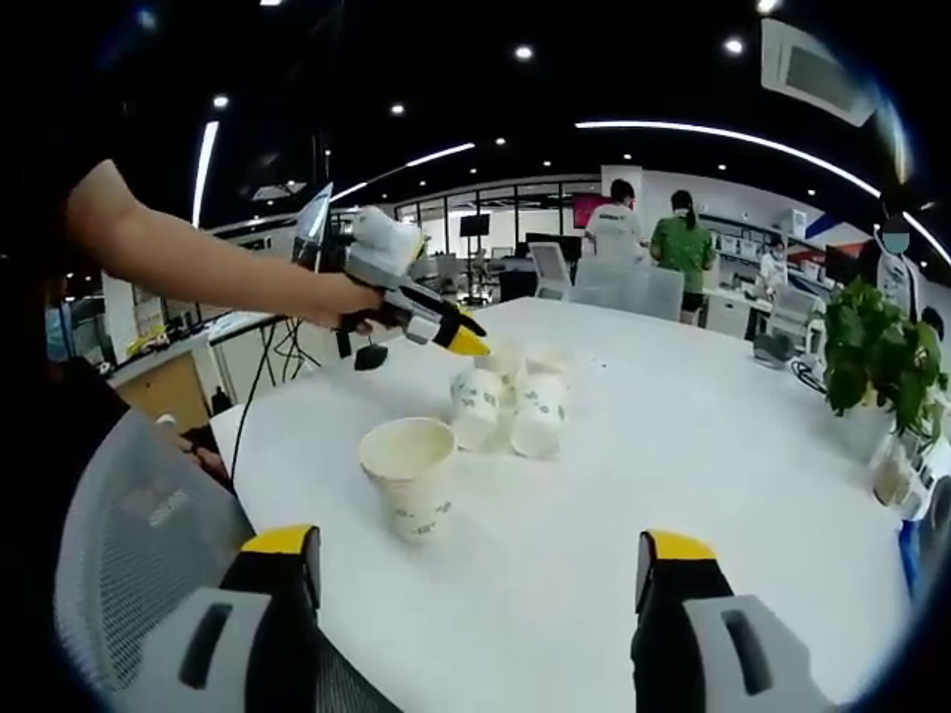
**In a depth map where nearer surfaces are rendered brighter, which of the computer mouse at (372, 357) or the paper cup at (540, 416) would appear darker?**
the computer mouse

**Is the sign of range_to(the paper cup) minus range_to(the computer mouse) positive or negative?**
negative

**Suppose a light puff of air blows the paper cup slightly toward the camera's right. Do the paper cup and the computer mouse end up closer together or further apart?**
further apart

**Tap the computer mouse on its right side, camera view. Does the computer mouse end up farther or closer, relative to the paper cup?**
farther

